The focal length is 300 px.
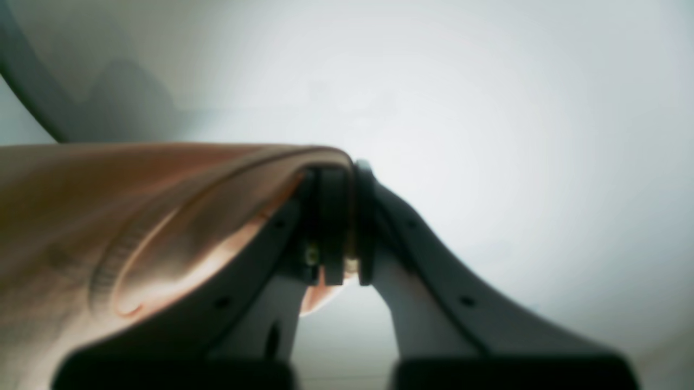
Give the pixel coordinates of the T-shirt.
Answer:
(82, 216)

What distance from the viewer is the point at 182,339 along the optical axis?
50mm

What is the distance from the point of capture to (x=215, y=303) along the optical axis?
0.059 meters

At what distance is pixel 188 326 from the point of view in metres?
0.052
